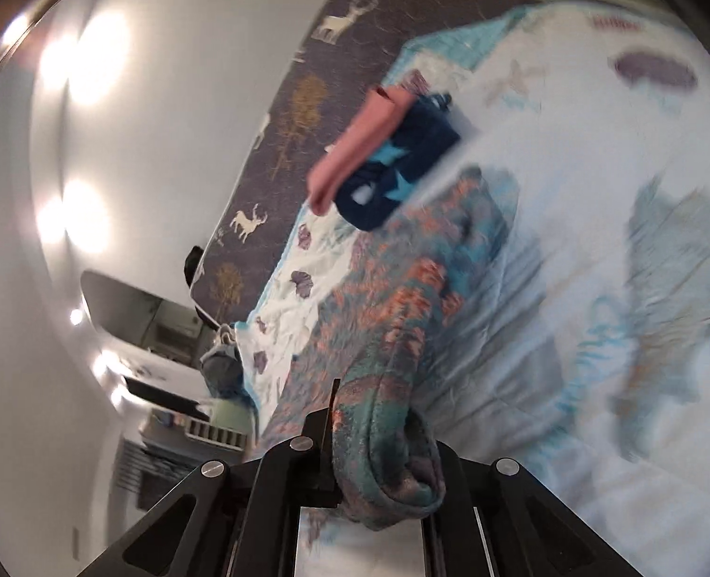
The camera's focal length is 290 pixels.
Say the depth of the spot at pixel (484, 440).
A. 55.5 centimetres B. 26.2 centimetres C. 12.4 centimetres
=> C
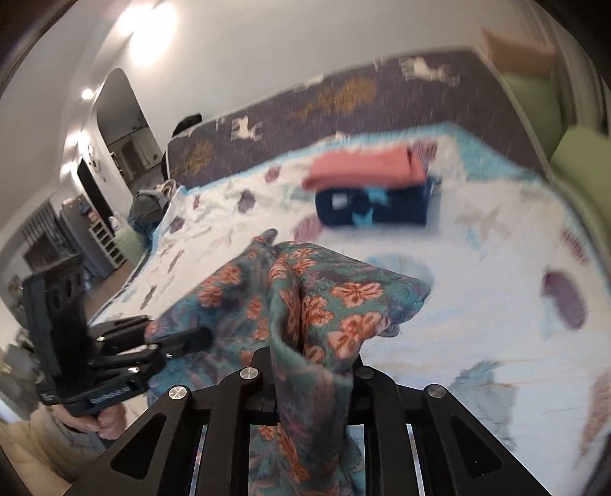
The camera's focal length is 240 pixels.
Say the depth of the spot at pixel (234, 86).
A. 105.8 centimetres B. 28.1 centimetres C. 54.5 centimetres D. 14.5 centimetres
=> A
